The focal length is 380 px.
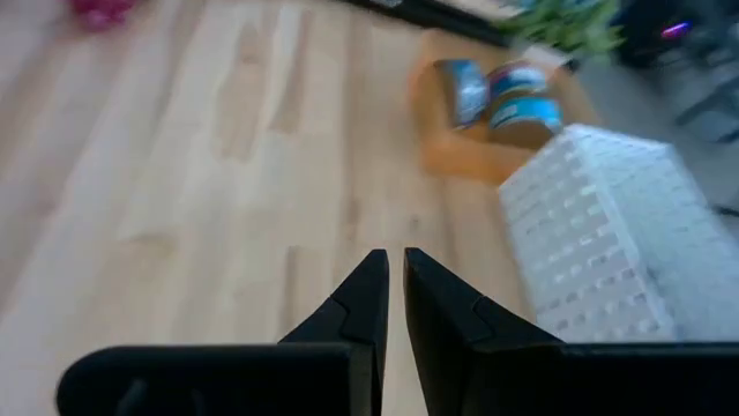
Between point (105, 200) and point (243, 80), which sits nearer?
point (105, 200)

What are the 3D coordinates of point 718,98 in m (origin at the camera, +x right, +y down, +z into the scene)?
(2.487, -0.751, 2.636)

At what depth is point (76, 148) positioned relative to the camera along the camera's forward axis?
31.3 centimetres

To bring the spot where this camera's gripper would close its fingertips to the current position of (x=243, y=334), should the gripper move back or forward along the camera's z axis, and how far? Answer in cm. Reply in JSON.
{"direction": "forward", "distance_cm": 17.5}

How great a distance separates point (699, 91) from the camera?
2.761m

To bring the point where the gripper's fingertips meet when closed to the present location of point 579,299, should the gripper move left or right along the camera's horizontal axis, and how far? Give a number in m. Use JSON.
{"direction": "right", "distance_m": 0.178}

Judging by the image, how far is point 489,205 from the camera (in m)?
0.445

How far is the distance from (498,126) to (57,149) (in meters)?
0.443

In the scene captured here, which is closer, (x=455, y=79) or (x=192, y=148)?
(x=192, y=148)

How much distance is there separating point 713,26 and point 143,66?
3665 millimetres

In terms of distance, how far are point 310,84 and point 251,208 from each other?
18.5 cm

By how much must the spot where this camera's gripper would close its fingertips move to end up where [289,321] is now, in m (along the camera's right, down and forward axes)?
(-0.074, 0.075, 0.192)

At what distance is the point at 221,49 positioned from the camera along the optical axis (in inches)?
16.91

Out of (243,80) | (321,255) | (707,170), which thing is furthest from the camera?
(707,170)

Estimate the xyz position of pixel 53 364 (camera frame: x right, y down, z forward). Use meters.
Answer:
(-0.201, 0.102, 0.238)

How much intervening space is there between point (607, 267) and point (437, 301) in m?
0.303

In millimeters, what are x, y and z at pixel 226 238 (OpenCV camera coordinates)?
(-120, 28, 318)

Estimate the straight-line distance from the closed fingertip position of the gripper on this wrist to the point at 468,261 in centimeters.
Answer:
30.1

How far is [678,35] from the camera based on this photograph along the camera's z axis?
2.795 meters

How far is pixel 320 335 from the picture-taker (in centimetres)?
6.0

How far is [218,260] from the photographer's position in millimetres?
307

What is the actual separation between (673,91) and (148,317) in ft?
12.336

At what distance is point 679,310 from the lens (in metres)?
0.377

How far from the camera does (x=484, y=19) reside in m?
0.649

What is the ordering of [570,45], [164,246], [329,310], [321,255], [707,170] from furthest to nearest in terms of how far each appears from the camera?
[707,170]
[570,45]
[321,255]
[164,246]
[329,310]

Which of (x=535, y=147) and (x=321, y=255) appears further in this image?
(x=535, y=147)

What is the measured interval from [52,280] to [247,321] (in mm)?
137
